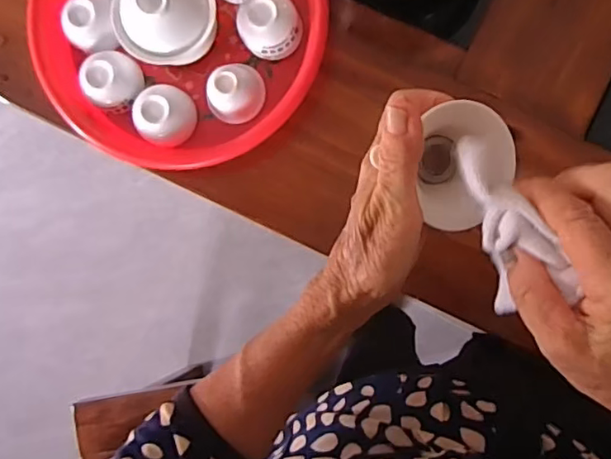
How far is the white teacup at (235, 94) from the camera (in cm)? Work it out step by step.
Edges: (235, 63), (235, 125)
Real size ≈ 5.4 cm
Size in pixels = 125 - 63 = 62 px
Focal length ≈ 580 px
Distance = focal length · real size / size in pixels = 580 · 5.4 / 62 = 50.5 cm
